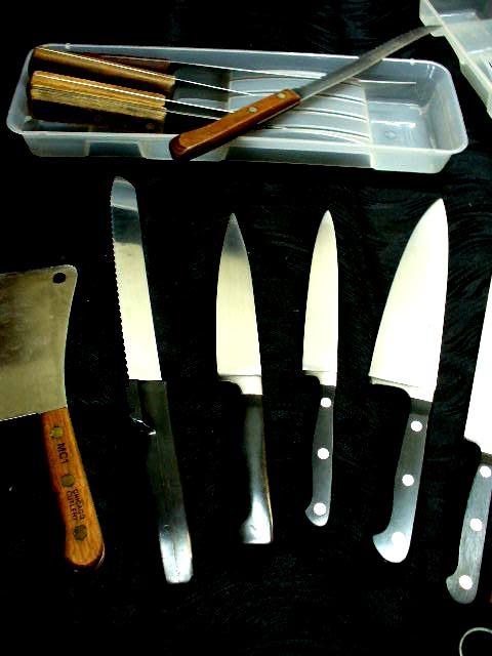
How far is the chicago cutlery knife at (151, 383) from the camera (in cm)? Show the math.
Edge pixels: (115, 178), (176, 582)
Actual size across the line of sight ≈ 29.4 cm
Apparent size = √((176 − 115)² + (582 − 178)²) = 409 px
Focal length ≈ 700 px
Depth = focal length × actual size ÷ apparent size = 700 × 29.4 ÷ 409 = 50.3 cm
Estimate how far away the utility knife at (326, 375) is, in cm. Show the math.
Edge pixels: (326, 212), (312, 524)
Actual size across the line of sight ≈ 22.9 cm
Apparent size = √((326 − 312)² + (524 − 212)²) = 312 px
Depth = focal length × actual size ÷ apparent size = 700 × 22.9 ÷ 312 = 51.4 cm
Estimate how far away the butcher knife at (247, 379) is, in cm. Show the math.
Edge pixels: (229, 222), (251, 544)
Actual size across the line of sight ≈ 23.3 cm
Apparent size = √((251 − 229)² + (544 − 222)²) = 323 px
Depth = focal length × actual size ÷ apparent size = 700 × 23.3 ÷ 323 = 50.5 cm
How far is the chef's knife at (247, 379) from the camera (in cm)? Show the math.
Edge pixels: (229, 222), (251, 544)
Actual size across the line of sight ≈ 23.3 cm
Apparent size = √((251 − 229)² + (544 − 222)²) = 323 px
Depth = focal length × actual size ÷ apparent size = 700 × 23.3 ÷ 323 = 50.5 cm
